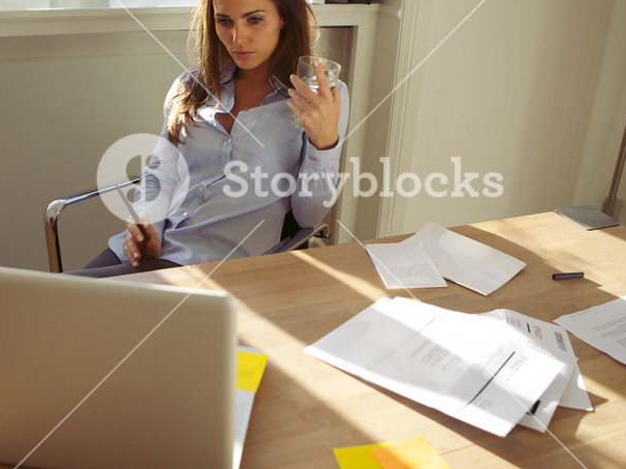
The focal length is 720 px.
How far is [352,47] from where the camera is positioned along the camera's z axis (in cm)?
232

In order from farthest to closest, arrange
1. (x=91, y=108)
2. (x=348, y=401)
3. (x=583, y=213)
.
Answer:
1. (x=91, y=108)
2. (x=583, y=213)
3. (x=348, y=401)

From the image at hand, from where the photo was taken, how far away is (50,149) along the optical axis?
87.8 inches

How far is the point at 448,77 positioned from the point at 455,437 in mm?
1606

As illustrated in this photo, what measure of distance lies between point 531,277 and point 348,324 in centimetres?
42

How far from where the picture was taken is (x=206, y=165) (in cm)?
178

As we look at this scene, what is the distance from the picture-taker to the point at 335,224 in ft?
8.37

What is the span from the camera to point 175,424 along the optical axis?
80 cm

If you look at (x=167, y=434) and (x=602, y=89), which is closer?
(x=167, y=434)

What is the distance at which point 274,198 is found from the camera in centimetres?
176

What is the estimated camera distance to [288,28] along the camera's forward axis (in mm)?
1700

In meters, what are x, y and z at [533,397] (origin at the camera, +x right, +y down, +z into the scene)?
(0.31, 0.23, 1.04)

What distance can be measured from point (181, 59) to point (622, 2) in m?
1.58

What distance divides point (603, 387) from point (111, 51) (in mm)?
1710

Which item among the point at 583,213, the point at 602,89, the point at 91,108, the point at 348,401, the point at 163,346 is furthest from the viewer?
the point at 602,89

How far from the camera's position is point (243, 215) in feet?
5.77

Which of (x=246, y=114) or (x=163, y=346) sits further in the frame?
(x=246, y=114)

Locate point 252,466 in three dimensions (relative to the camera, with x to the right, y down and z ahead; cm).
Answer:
(-7, 28, 91)

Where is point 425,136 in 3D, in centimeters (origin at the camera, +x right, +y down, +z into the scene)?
(38, -33, 241)

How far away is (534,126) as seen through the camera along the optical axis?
2.62 m

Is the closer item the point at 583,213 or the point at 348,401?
the point at 348,401

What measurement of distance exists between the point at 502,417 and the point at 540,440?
2.2 inches

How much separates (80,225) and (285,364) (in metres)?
1.51
